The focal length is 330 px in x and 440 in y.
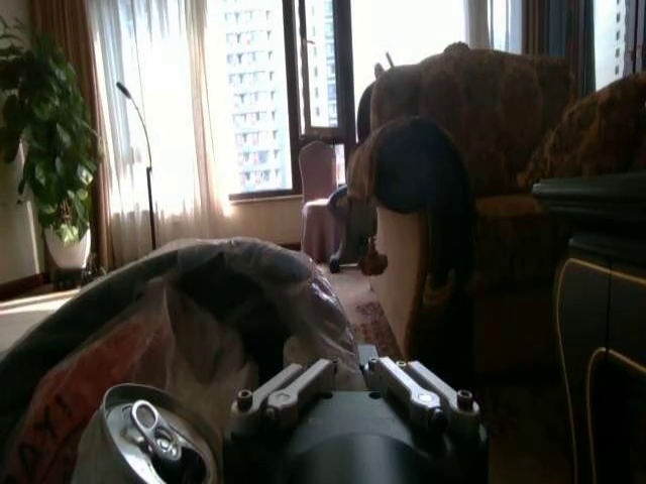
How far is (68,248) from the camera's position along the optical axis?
2.772 metres

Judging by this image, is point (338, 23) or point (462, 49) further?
point (338, 23)

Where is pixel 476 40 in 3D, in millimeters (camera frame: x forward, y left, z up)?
(3373, -1557, 1607)

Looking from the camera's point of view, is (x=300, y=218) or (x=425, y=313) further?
(x=300, y=218)

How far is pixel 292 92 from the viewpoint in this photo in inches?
142.31

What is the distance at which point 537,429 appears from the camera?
875 mm

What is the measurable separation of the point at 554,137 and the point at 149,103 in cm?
356.4

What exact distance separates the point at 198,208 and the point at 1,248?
1.582 meters

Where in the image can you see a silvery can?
(147, 444)

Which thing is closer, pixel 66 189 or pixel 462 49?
pixel 462 49

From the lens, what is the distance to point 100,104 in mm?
3373

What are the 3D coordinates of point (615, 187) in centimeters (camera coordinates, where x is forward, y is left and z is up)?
(44.5, -39.4, 6.2)

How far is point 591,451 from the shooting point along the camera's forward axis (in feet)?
1.756

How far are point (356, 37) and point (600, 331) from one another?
3.577 meters

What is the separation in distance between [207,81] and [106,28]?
1.122 m

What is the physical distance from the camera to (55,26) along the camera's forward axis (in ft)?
10.549

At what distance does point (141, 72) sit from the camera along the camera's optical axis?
3396mm

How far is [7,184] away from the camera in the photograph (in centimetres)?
281.7

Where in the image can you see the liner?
(192, 292)
